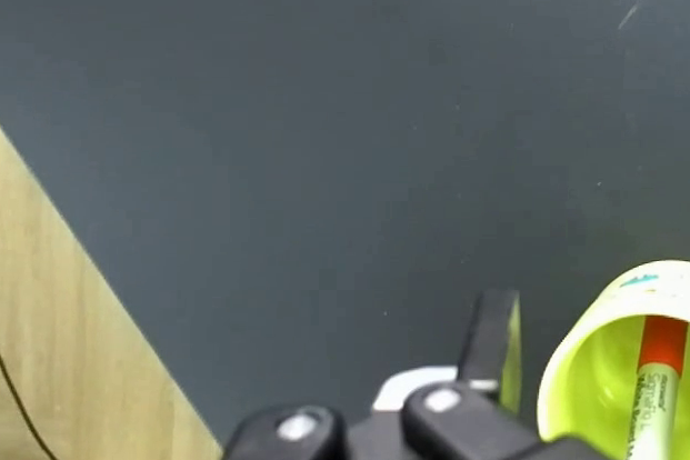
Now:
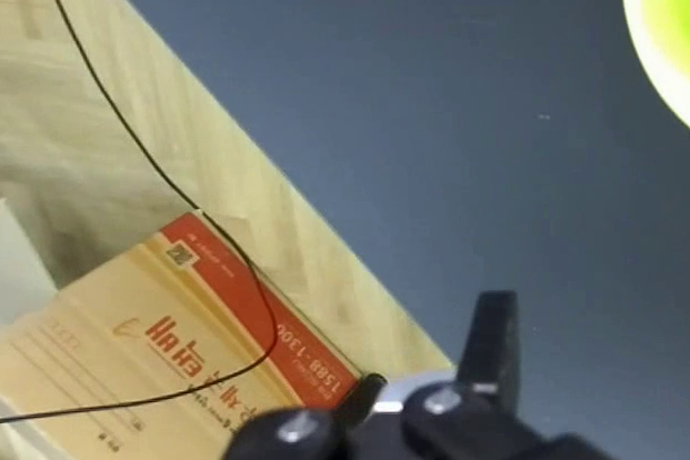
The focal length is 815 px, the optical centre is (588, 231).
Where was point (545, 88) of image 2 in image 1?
hidden
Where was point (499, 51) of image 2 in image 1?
hidden
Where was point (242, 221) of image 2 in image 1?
out of view
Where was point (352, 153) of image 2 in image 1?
out of view
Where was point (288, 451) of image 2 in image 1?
on the gripper
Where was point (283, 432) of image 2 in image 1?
on the gripper
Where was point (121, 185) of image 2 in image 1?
out of view
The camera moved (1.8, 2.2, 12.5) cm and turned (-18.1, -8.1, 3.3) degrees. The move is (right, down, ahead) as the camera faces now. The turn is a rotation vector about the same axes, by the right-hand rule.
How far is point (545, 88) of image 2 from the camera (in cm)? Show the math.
Match in image 1: hidden, so can't triangulate
Estimated depth ≈ 29.8 cm
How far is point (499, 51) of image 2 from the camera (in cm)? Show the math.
Match in image 1: hidden, so can't triangulate
Estimated depth ≈ 29.7 cm
